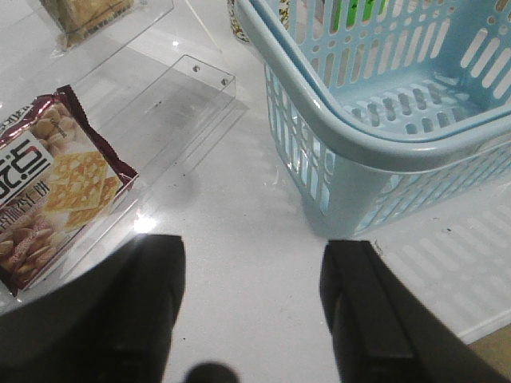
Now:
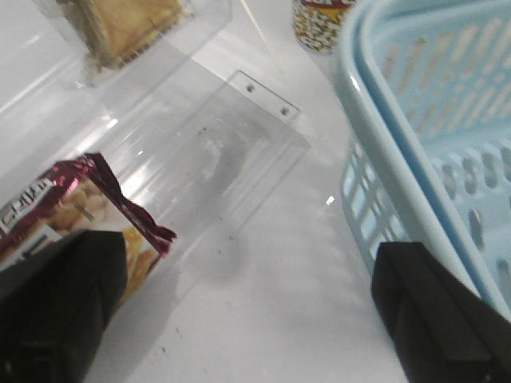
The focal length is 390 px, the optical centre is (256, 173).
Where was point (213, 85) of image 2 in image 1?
[167, 72]
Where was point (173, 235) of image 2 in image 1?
[135, 173]
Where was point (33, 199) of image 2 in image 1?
[18, 117]
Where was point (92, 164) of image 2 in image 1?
[63, 93]
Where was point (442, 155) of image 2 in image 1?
[352, 102]
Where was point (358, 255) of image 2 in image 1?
[289, 179]
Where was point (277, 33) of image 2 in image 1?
[218, 33]
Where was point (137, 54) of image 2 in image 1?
[98, 27]
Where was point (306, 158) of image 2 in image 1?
[245, 116]
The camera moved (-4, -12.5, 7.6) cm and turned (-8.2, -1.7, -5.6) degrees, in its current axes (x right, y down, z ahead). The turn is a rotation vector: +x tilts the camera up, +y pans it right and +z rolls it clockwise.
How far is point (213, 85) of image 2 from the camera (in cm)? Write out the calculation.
In image 1: (167, 72)
Lens distortion: small
With the camera's turn undone = (167, 72) rotated by (8.2, 1.7, 5.6) degrees = (188, 2)
Shift in y = 2 - 85 = -83 px
Pixels from centre = 2 - 173 = -171 px
Depth = (focal length × move down - pixels from centre × move ahead) / shift = (390 × (-12.5) - (-171) × 7.6) / (-83) = (-4875 - (-1299.6)) / (-83) = -3575.4 / (-83) = 43.1 cm
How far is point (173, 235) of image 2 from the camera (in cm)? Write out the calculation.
In image 1: (135, 173)
Lens distortion: small
With the camera's turn undone = (135, 173) rotated by (8.2, 1.7, 5.6) degrees = (149, 106)
Shift in y = 106 - 235 = -129 px
Pixels from centre = 106 - 173 = -67 px
Depth = (focal length × move down - pixels from centre × move ahead) / shift = (390 × (-12.5) - (-67) × 7.6) / (-129) = (-4875 - (-509.2)) / (-129) = -4365.8 / (-129) = 33.8 cm
